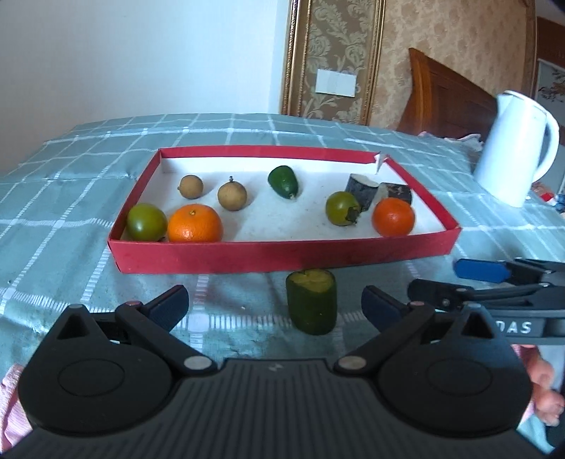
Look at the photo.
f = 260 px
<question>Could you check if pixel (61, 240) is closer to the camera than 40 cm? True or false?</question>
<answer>true</answer>
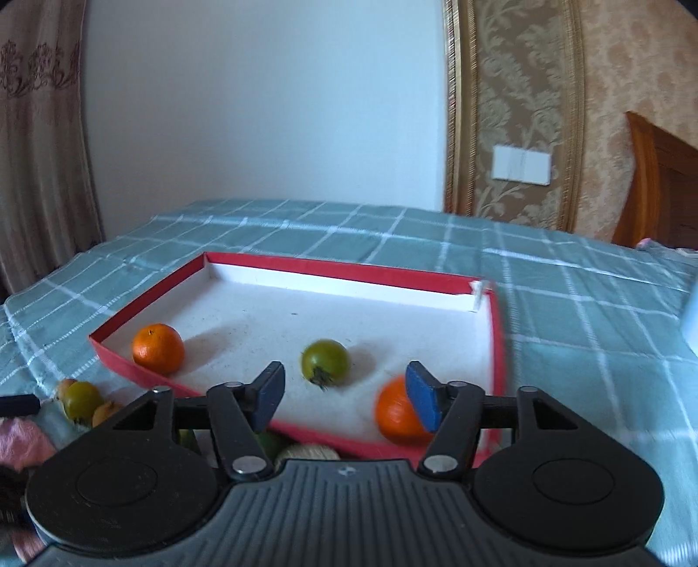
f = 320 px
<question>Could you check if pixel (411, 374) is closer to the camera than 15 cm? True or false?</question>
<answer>true</answer>
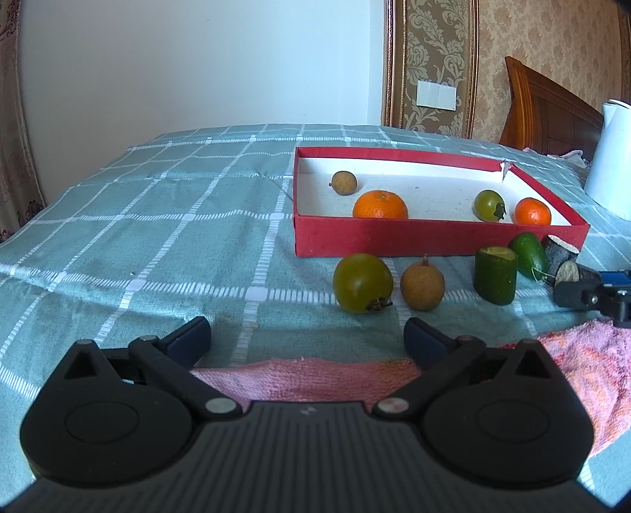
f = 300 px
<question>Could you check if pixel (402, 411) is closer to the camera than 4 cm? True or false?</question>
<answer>false</answer>
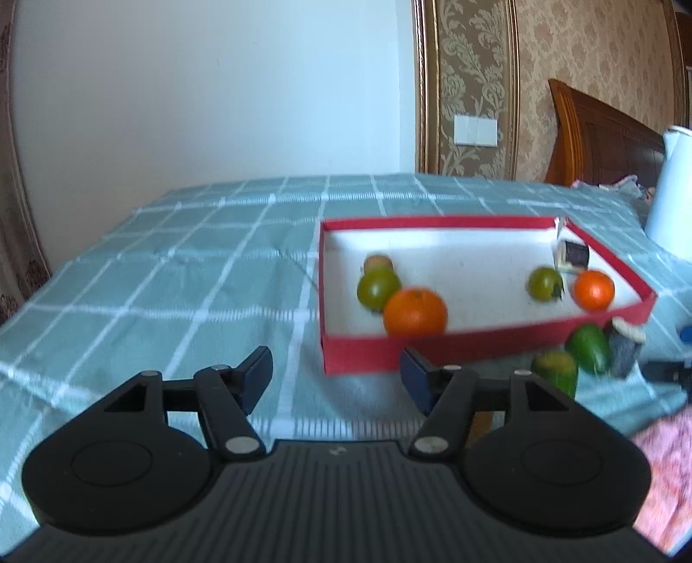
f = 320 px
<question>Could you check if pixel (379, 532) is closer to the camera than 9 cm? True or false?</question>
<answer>true</answer>
